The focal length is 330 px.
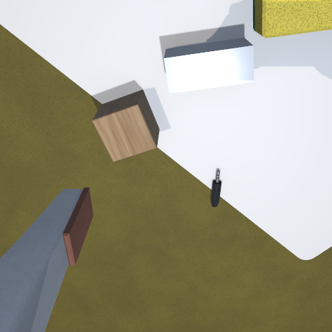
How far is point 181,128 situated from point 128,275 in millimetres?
222

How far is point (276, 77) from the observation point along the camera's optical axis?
0.295m

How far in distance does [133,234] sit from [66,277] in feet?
0.398

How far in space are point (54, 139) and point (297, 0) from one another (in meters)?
0.251

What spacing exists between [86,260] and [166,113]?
0.749ft

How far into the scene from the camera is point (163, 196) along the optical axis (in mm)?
368

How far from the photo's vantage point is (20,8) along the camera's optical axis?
0.906 ft

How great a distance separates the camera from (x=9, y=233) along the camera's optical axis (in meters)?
0.404

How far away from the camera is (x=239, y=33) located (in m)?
0.278

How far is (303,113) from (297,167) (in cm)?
6.1

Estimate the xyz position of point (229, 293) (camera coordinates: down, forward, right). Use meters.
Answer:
(0.174, 0.444, 0.087)

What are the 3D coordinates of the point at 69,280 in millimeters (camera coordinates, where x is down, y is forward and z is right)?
(154, 441, -129)

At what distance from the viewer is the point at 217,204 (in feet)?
1.176

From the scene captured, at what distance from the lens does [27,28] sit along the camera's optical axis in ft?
0.930

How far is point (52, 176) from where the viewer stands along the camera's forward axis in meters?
0.360

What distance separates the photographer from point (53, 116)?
0.325 metres

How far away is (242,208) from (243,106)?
4.81 inches

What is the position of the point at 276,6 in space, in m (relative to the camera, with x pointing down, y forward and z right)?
(-0.115, 0.233, 0.080)
